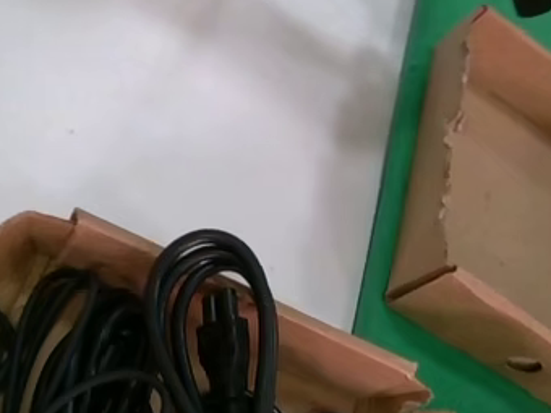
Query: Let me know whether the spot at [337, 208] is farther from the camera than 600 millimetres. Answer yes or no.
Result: No
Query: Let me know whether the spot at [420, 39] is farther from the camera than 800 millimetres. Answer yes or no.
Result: No
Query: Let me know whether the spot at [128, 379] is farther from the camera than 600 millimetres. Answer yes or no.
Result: No
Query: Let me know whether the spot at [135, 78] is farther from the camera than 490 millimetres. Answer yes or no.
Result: No
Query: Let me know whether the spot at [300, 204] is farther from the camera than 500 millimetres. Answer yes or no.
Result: No
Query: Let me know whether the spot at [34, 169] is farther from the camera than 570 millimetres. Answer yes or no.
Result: No
